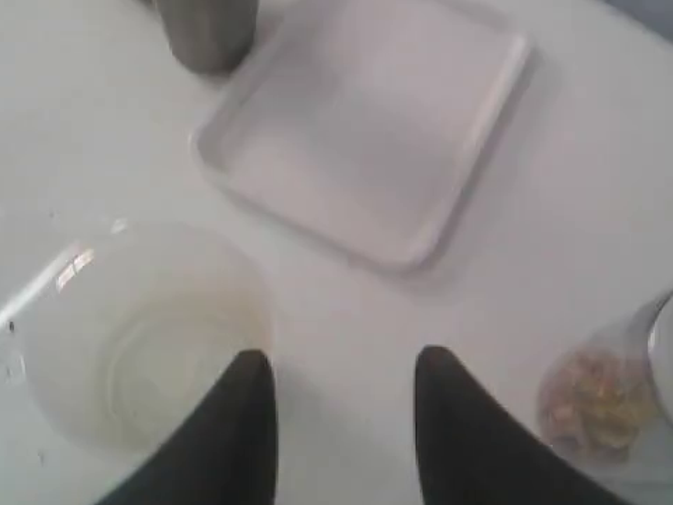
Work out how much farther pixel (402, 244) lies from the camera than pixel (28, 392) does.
About 6.2 cm
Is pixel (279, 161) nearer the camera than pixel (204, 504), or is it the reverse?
Pixel (204, 504)
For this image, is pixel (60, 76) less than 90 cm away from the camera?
Yes
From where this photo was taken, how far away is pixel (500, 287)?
About 44.6 cm
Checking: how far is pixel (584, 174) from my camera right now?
About 48.8 cm
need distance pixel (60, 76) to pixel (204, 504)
About 45.7 cm
